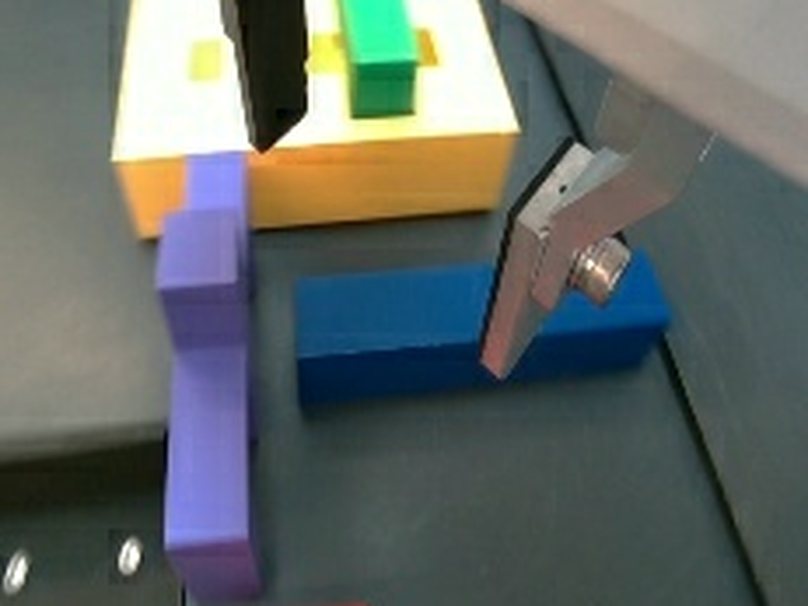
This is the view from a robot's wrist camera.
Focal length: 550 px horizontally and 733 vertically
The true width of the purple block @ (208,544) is 3 centimetres.
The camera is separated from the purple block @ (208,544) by 20 centimetres.
